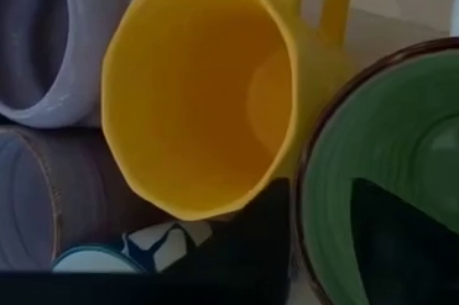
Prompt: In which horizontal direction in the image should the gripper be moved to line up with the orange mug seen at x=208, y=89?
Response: Left.

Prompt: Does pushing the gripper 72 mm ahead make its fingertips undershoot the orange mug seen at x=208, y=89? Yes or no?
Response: Yes.

